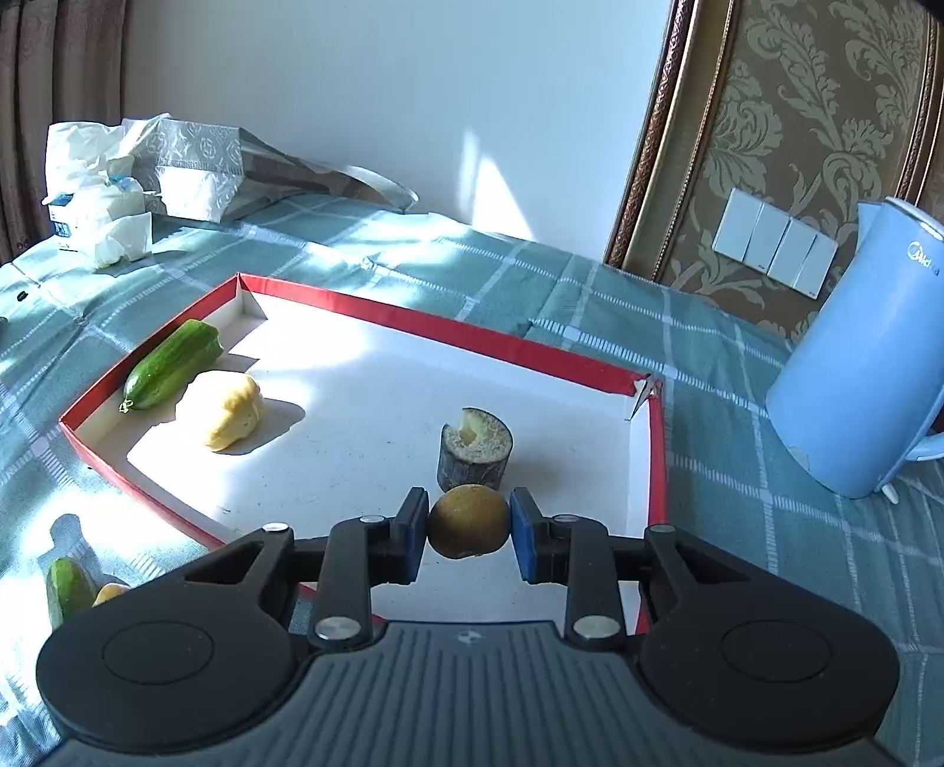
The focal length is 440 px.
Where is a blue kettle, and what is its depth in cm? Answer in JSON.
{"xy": [837, 379], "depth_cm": 25.8}
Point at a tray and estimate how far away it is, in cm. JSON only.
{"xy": [361, 382], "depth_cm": 27.5}
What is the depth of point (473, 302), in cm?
37.5
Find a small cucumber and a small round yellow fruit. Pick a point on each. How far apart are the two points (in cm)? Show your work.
Small cucumber: at (192, 347), depth ≈ 23.9 cm
Small round yellow fruit: at (470, 523), depth ≈ 12.8 cm
Difference in the image plane ≈ 18.7 cm
Depth difference = 23.9 - 12.8 = 11.1 cm
Straight-line distance = √(difference in the image plane² + depth difference²) = √(18.7² + 11.1²) = 21.7 cm
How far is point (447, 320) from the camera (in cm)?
28.9
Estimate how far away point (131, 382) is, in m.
0.208
